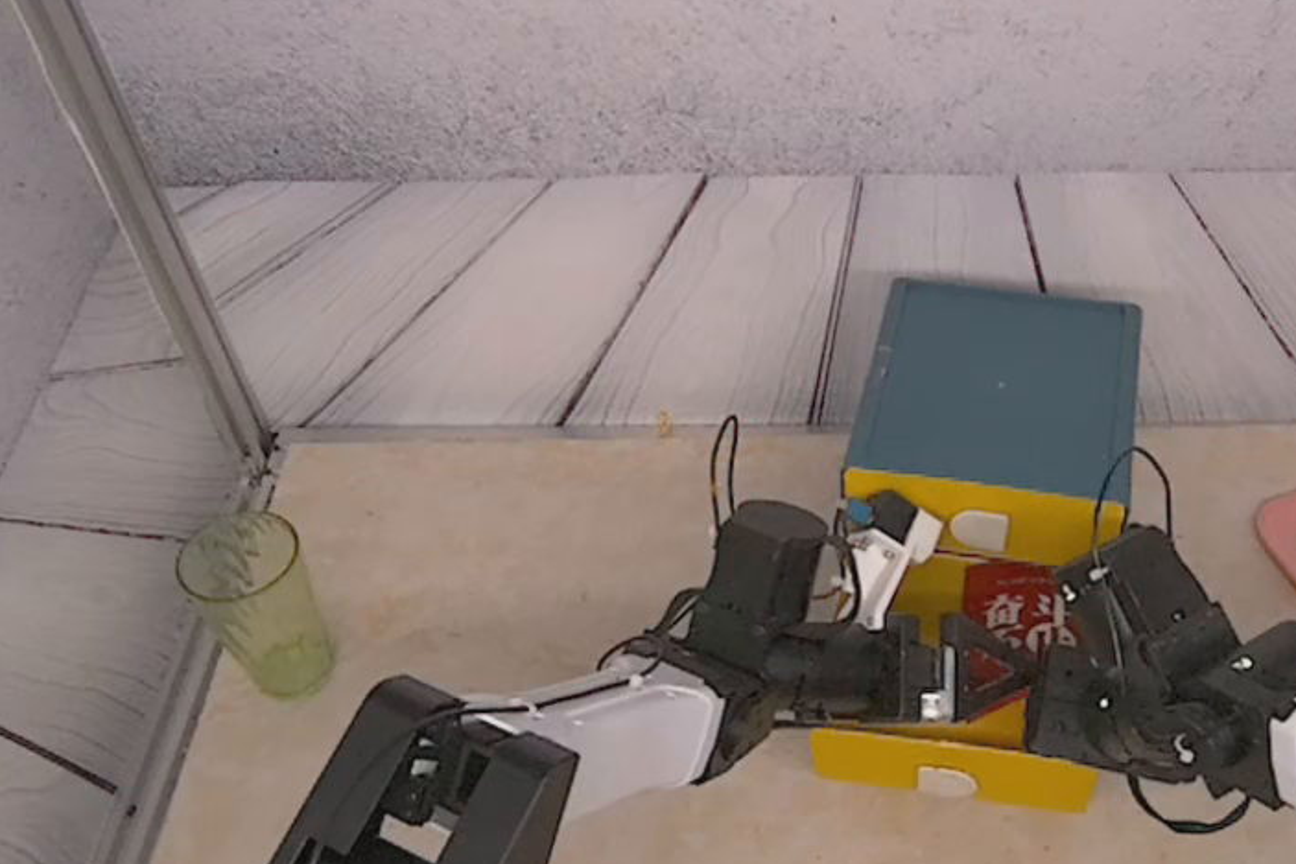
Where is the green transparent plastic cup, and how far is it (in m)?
(288, 654), 1.036 m
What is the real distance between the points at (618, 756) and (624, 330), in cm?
61.3
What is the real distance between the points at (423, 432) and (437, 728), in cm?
73.3
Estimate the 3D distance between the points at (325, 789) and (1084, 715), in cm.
42.1
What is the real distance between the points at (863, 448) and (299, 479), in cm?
57.7
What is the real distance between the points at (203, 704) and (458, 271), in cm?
39.7
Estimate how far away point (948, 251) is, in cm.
113.5
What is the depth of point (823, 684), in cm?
84.3
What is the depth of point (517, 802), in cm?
54.2
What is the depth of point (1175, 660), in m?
0.696
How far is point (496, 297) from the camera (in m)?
1.162
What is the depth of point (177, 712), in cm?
109.3
